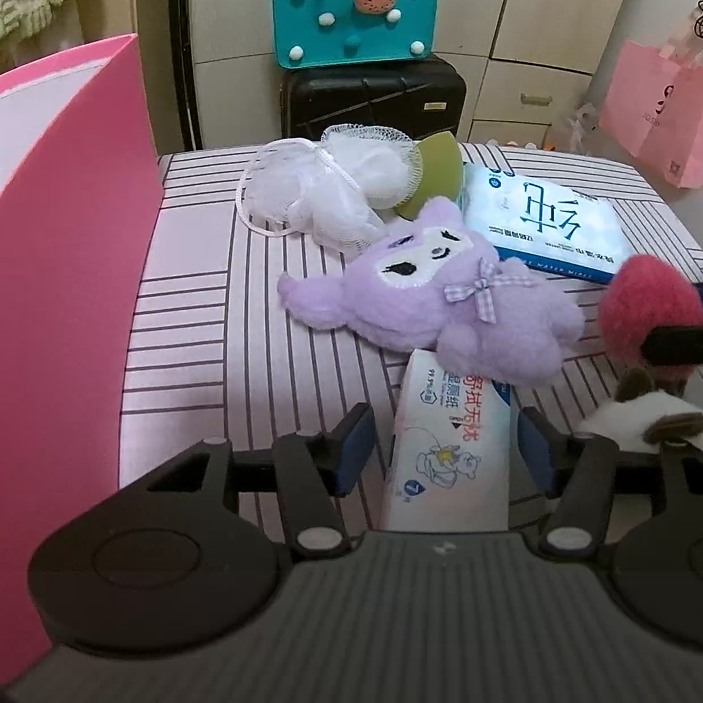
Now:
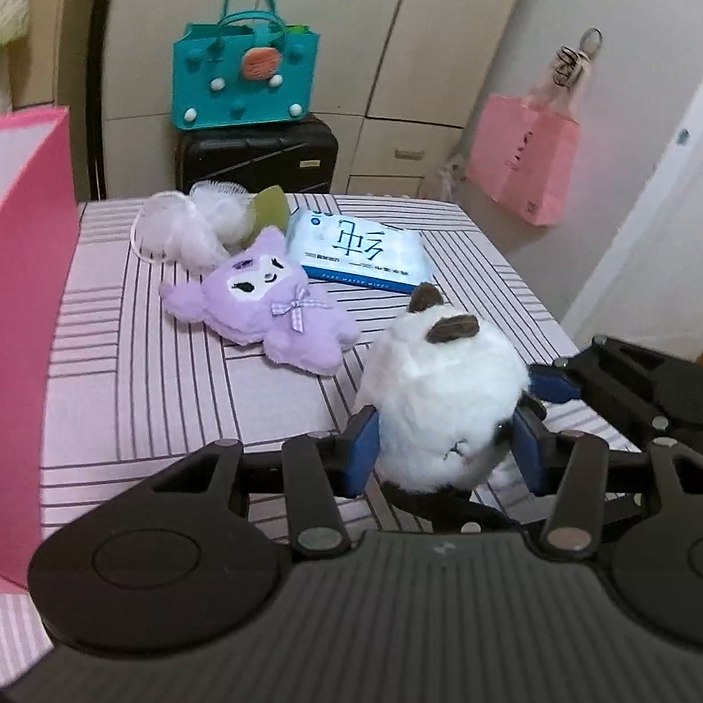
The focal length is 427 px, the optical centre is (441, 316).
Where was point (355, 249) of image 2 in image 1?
[548, 223]
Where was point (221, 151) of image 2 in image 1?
[333, 92]
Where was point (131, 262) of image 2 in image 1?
[239, 234]
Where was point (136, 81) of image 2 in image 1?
[229, 21]
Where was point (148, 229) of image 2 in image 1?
[264, 188]
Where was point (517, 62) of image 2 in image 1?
[649, 9]
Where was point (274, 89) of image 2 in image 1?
[392, 24]
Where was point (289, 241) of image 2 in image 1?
[464, 210]
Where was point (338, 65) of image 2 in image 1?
[459, 2]
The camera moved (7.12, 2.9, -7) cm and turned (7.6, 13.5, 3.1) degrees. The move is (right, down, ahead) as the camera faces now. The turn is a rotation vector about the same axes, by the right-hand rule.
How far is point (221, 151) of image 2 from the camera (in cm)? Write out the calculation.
In image 1: (333, 92)
Lens distortion: too large to triangulate
Depth ≈ 71.9 cm
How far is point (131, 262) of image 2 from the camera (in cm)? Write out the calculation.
In image 1: (239, 234)
Lens distortion: too large to triangulate
Depth ≈ 25.8 cm
